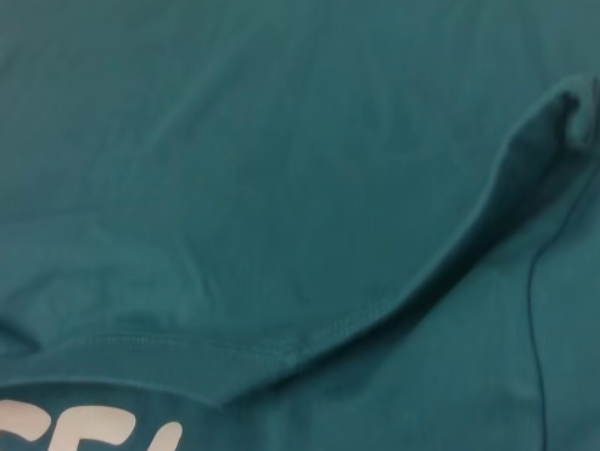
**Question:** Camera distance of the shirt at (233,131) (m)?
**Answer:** 0.344 meters

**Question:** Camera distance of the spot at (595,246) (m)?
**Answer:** 0.234 meters

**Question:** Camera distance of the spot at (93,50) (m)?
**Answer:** 0.424 meters

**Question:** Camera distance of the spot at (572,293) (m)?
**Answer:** 0.233 meters

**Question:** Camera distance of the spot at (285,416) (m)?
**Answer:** 0.254 meters

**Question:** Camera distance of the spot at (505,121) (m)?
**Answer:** 0.288 meters

